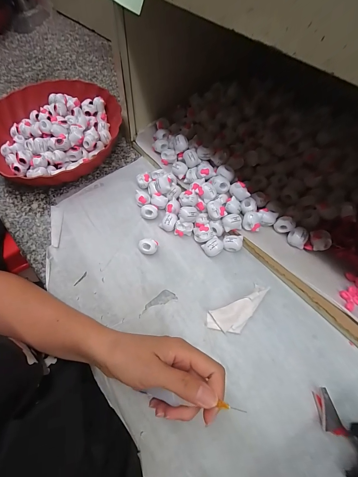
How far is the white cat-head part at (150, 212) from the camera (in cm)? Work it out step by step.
Edges: (140, 212), (158, 212)
Physical size ≈ 2.7 cm
Size in the image = 158 - 140 = 18 px
Focal length ≈ 240 px
Distance from the camera = focal length * physical size / size in the image = 240 * 2.7 / 18 = 36.0 cm
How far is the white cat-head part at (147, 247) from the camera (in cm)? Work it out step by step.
Edges: (138, 246), (158, 246)
Physical size ≈ 2.7 cm
Size in the image = 158 - 138 = 20 px
Distance from the camera = focal length * physical size / size in the image = 240 * 2.7 / 20 = 32.4 cm
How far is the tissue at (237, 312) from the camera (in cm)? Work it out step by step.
Edges: (206, 323), (268, 289)
Physical size ≈ 8.3 cm
Size in the image = sqrt((268 - 206)^2 + (323 - 289)^2) = 71 px
Distance from the camera = focal length * physical size / size in the image = 240 * 8.3 / 71 = 28.1 cm
